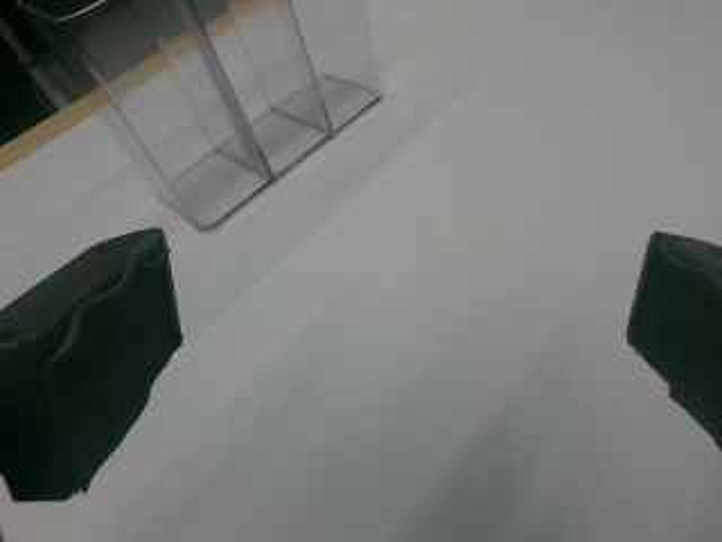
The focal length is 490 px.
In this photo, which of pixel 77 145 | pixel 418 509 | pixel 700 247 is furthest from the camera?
pixel 77 145

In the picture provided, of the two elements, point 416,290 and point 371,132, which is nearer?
point 416,290

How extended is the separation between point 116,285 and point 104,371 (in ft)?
0.042

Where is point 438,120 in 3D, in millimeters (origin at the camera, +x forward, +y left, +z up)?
(246, -39, 76)

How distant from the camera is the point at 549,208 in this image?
0.189 m

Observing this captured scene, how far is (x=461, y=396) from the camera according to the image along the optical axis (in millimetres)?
148

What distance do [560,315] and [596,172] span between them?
2.85 inches

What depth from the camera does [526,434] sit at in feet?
0.446

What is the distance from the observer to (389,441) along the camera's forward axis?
0.145 metres

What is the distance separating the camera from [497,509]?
12.5 centimetres

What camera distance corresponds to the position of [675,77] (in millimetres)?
222

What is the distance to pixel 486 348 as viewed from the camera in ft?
0.513

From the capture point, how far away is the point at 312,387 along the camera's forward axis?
16.4 centimetres

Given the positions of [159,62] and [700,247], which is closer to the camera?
[700,247]

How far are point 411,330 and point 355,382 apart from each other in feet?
0.086

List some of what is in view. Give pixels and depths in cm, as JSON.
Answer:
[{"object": "box", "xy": [231, 111], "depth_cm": 21.2}]

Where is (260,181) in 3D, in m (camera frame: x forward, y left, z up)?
(0.239, 0.049, 0.043)
